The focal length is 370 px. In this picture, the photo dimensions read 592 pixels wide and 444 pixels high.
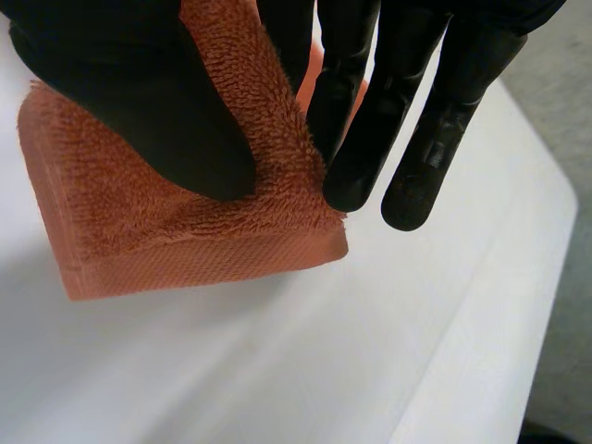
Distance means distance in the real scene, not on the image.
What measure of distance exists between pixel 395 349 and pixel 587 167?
56.7cm

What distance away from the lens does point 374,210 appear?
331 mm

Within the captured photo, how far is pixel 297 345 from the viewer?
0.250m

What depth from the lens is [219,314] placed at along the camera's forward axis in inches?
8.98

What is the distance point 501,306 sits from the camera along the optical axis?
0.396m

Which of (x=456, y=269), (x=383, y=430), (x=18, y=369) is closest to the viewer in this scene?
(x=18, y=369)

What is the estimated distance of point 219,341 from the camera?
22.4 cm

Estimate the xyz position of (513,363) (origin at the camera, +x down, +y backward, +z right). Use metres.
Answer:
(0.152, -0.380, 0.233)

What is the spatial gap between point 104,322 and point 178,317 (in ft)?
0.129

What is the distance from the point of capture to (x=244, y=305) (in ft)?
0.781

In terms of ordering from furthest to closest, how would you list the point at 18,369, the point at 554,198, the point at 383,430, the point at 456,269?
the point at 554,198 → the point at 456,269 → the point at 383,430 → the point at 18,369

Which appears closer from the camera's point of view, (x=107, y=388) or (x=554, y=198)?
(x=107, y=388)

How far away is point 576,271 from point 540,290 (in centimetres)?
35.8

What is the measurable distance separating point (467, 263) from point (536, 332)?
138 millimetres

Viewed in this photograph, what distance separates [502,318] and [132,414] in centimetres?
37.0

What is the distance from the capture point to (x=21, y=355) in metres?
0.179

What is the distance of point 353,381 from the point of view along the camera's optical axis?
265mm

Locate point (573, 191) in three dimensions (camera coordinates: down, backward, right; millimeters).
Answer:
(-50, -645, 503)

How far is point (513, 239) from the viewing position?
45.7cm

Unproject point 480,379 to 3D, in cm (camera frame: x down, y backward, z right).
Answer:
(15.2, -34.2, 17.8)

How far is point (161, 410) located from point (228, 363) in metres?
0.044

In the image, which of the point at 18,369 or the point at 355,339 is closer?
the point at 18,369

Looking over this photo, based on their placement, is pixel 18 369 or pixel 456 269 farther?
pixel 456 269
